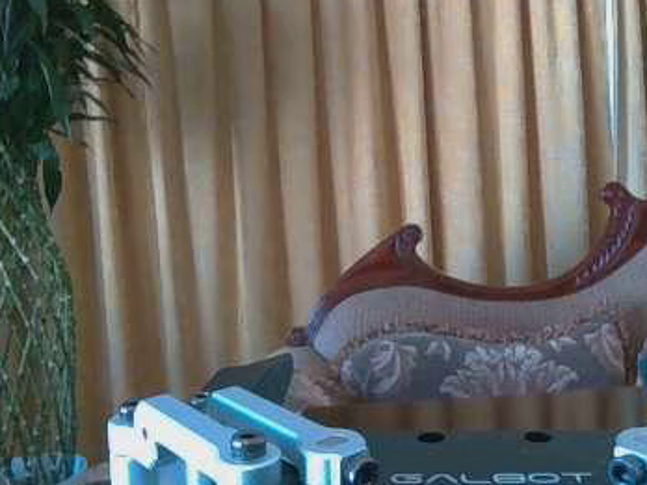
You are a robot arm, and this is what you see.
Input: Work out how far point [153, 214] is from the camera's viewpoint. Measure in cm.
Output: Roughly 260.1cm from the viewpoint.
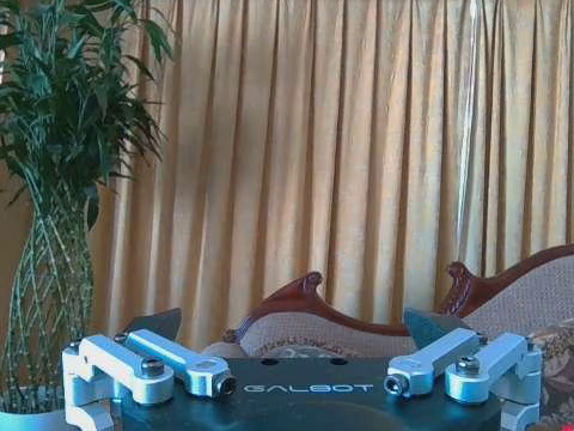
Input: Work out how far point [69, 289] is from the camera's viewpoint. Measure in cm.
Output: Roughly 178.9cm from the viewpoint.
